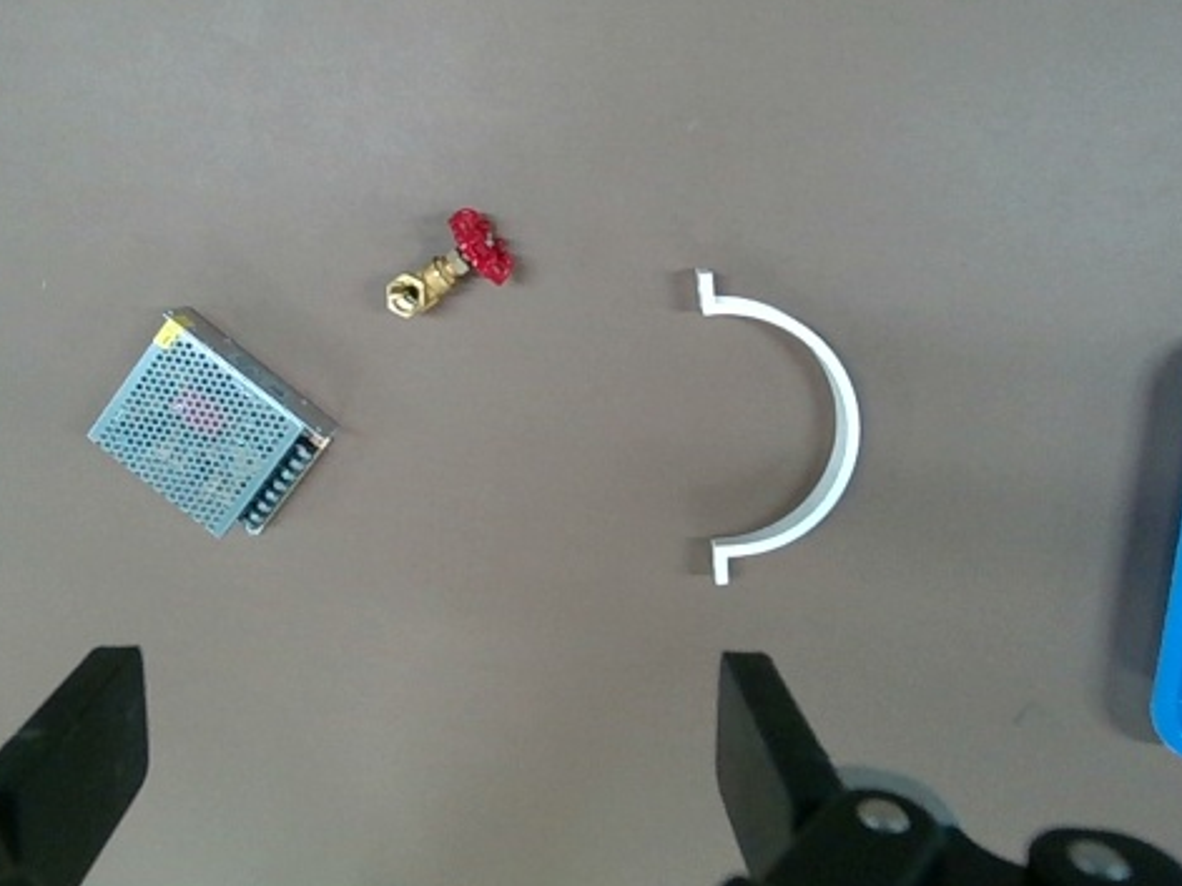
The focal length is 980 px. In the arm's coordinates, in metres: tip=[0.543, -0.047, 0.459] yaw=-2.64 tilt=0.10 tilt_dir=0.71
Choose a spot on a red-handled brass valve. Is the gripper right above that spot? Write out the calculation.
Red-handled brass valve: pixel (480, 252)
Spot straight below the gripper: (545, 355)
Error right in the image: about -0.036 m
Error up in the image: about 0.068 m
Image right, in the arm's axes = (cos(yaw), sin(yaw)) = (cos(-2.64), sin(-2.64)) = (-0.877, -0.481)
Image up, in the arm's axes = (-sin(yaw), cos(yaw)) = (0.481, -0.877)
Move = error right * image right + error up * image up = -0.036 * (-0.877, -0.481) + 0.068 * (0.481, -0.877) = (0.064, -0.042) m
New position = tip + move = (0.543, -0.047) + (0.064, -0.042) = (0.607, -0.089) m
Length of the move = sqrt(0.064^2 + (-0.042)^2) = 0.077 m
Lined up (within 0.02 m)? 0.077 >= 0.02, so no
